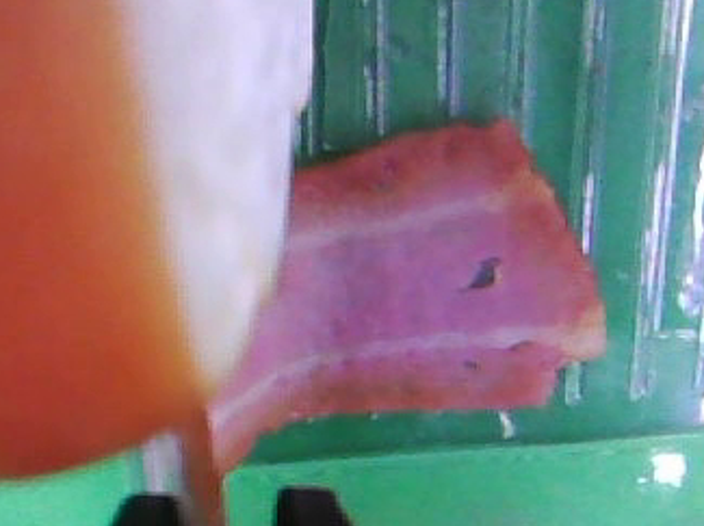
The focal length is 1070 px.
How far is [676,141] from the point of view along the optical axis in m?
0.175

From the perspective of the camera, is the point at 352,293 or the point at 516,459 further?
the point at 516,459

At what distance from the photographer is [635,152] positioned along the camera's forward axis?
0.175 m

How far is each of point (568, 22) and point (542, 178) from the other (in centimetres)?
2.4

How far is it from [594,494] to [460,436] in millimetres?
24

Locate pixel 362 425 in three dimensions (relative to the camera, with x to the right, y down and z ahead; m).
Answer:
(0.002, 0.028, 0.184)

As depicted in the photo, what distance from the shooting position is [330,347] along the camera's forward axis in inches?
6.84

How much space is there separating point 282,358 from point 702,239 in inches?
2.77

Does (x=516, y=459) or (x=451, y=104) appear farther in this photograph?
(x=516, y=459)

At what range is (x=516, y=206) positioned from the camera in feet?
0.558

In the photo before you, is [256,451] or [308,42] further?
[256,451]

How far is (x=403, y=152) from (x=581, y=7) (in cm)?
3.3

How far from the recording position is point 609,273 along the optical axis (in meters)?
0.182

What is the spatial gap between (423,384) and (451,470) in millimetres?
20

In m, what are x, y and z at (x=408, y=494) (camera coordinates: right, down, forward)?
(0.010, 0.040, 0.185)

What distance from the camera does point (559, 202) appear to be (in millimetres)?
175

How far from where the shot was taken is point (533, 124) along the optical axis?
170 millimetres

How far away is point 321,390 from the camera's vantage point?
0.581 ft

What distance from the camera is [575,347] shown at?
0.180 meters

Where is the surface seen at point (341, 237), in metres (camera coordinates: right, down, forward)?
(-0.002, -0.004, 0.167)
